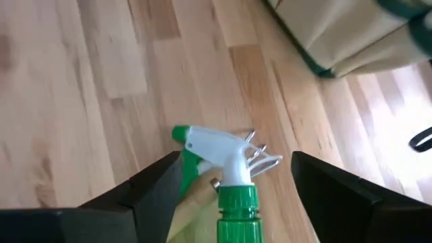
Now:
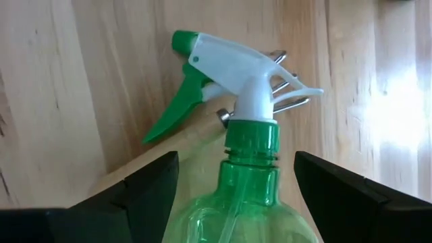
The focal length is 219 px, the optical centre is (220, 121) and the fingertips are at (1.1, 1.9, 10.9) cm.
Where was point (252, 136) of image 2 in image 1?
[237, 197]
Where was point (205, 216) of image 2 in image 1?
out of view
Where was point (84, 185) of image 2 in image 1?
out of view
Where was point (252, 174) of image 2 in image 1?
[242, 227]
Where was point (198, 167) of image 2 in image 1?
[201, 226]
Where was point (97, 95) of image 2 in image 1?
[119, 180]
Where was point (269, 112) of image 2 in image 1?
[247, 177]
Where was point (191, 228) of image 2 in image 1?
out of view
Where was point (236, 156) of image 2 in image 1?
[228, 214]
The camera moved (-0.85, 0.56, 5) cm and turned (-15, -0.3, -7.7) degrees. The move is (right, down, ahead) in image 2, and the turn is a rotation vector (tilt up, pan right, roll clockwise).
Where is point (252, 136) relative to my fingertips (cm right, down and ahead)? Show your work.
Same point in image 1: (237, 197)
Lens distortion: small
Without the rotation = (237, 197) rotated by (15, 0.3, 7.7) degrees = (231, 139)
Parallax in x = 231 - 252 = -21 px
Pixels from centre = 231 - 220 = 11 px
Depth = (focal length * move right - pixels from centre * move ahead) / parallax = (219 * (-0.85) - 11 * 5) / (-21) = (-186.15 - 55) / (-21) = -241.15 / (-21) = 11.5 cm
Right of the camera = (x - centre x) * depth / focal length = (252 - 220) * 11.5 / 219 = 1.7 cm
Down from the camera = (y - centre y) * depth / focal length = (136 - 121) * 11.5 / 219 = 0.8 cm
From the fingertips = (right, down, depth) - fingertips = (1.7, 0.8, 11.5) - (1.1, 1.9, 10.9) = (0.6, -1.1, 0.6) cm
Would closing now pinch that exact spot? maybe
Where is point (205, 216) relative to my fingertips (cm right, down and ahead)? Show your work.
Same point in image 1: out of view, so can't triangulate
Depth ≈ 11.7 cm
Right of the camera = (x - centre x) * depth / focal length = (205 - 220) * 11.7 / 219 = -0.8 cm
Down from the camera = (y - centre y) * depth / focal length = (216 - 121) * 11.7 / 219 = 5.1 cm
From the fingertips = (right, down, depth) - fingertips = (-0.8, 5.1, 11.7) - (1.1, 1.9, 10.9) = (-1.9, 3.2, 0.8) cm
Would closing now pinch that exact spot? no
